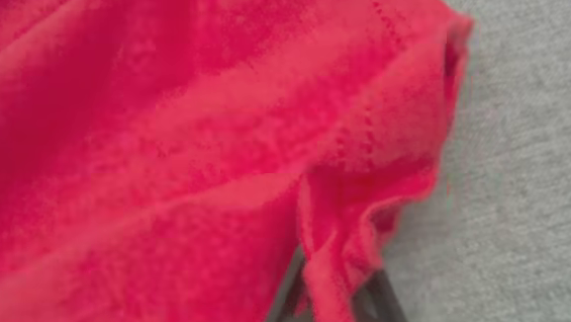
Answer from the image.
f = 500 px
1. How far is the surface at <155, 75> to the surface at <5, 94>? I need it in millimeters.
The distance is about 37 mm.
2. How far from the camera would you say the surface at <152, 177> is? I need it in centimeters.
12.4 cm or so.
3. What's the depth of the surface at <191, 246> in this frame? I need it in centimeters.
Approximately 10.1 cm.
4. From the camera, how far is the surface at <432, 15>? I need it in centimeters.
The surface at <432, 15> sits about 12.7 cm away.
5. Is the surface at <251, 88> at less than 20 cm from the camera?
Yes
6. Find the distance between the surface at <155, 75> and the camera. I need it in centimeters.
I'd estimate 14.1 cm.
